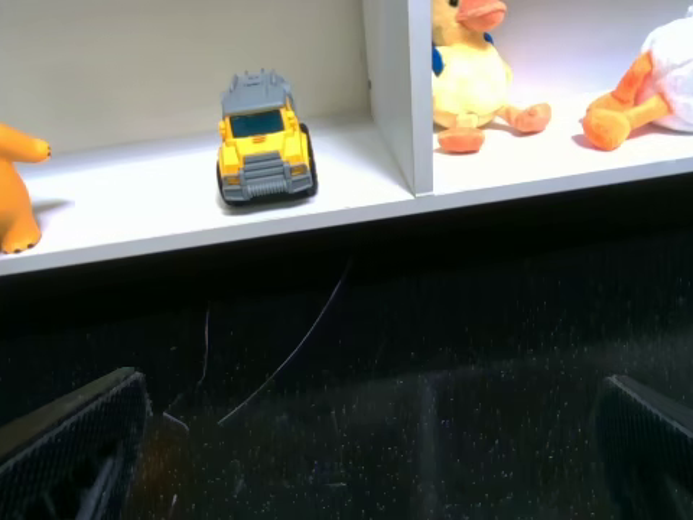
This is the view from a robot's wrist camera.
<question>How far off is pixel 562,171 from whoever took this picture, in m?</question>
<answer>About 0.31m.</answer>
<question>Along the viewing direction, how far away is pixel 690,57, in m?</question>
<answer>About 0.31m.</answer>
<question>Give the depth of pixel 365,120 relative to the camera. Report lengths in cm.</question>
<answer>About 43cm.</answer>
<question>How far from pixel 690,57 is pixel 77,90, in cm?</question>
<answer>About 49cm.</answer>
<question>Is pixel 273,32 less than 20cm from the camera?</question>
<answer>No.</answer>
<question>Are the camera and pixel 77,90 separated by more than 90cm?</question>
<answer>No.</answer>
